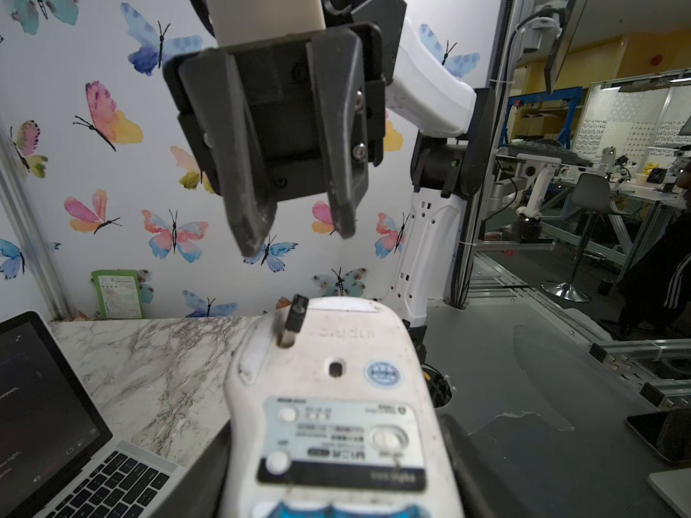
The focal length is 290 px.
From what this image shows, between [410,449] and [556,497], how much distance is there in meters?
0.496

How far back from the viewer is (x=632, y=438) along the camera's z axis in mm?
479

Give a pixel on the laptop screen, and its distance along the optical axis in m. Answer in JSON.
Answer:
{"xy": [9, 413], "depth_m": 0.318}

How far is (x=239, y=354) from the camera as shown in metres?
0.085

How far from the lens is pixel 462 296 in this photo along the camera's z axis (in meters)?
0.805

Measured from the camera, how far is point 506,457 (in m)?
0.438

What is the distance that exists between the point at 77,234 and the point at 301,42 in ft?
2.655

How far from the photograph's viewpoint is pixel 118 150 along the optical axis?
599 mm

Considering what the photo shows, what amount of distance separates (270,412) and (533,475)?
515mm

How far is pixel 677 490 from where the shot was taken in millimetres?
402

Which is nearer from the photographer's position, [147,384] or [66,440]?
[66,440]

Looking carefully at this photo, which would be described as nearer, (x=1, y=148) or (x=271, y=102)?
(x=271, y=102)

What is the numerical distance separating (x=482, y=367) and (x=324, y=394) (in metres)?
0.631

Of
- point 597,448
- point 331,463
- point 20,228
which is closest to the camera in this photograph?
point 331,463

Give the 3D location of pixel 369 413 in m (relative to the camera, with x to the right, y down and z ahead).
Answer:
(0.006, 0.036, 0.071)

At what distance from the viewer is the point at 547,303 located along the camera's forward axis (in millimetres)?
867

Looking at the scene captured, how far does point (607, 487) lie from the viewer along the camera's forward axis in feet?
1.335

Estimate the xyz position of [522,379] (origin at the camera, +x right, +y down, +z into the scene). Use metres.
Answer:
(0.350, 0.225, 0.583)
